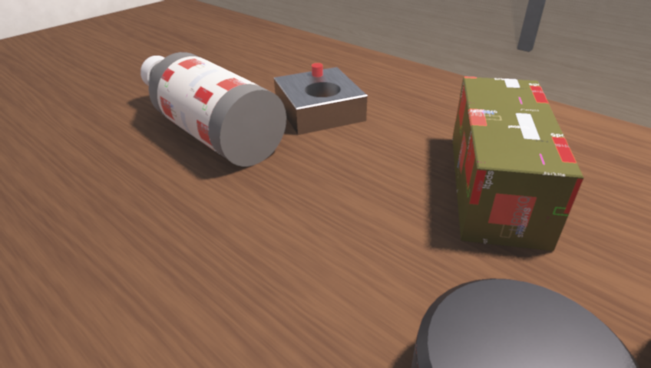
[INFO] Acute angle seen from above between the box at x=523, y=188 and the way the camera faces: 11°
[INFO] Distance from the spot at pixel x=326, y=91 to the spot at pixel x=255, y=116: 0.107 m
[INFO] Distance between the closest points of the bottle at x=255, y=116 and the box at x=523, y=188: 0.130 m
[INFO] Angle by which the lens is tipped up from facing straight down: 53°
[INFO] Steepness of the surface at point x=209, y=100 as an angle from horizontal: 42°
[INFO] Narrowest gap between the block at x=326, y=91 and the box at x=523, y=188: 0.076 m
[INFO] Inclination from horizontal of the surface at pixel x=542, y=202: 90°
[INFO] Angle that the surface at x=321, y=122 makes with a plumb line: 0°
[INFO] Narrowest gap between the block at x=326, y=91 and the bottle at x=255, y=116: 0.019 m
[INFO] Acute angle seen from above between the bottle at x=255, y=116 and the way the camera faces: 43°
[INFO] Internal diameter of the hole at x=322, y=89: 0.032 m
